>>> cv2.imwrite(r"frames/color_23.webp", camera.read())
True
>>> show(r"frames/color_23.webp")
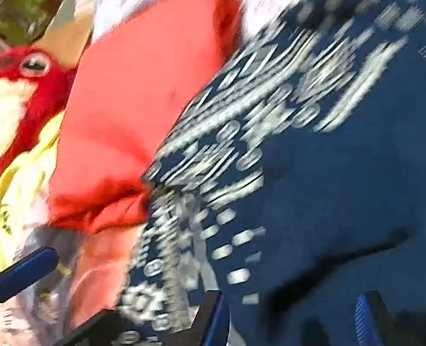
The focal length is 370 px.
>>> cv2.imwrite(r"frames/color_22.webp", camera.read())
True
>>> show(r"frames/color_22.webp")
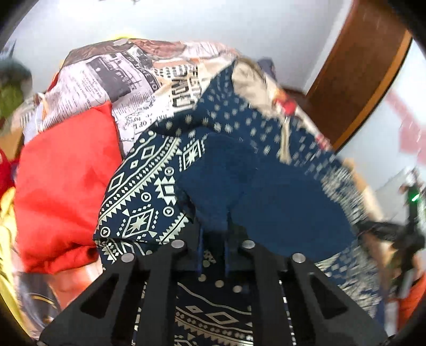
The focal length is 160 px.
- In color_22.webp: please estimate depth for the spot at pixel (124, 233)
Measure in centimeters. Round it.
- 13 cm.
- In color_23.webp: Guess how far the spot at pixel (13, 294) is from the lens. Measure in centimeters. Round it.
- 21 cm.
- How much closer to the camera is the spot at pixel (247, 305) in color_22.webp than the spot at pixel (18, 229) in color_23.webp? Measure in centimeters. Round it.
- 29 cm.
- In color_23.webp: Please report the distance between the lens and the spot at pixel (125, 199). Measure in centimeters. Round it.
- 35 cm.
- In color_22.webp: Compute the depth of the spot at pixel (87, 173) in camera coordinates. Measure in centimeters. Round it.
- 17 cm.
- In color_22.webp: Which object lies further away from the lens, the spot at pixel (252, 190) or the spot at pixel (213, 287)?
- The spot at pixel (252, 190).
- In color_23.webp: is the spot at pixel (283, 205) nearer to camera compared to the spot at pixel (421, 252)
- No.
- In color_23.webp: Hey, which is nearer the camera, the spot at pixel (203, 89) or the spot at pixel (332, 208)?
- The spot at pixel (332, 208).
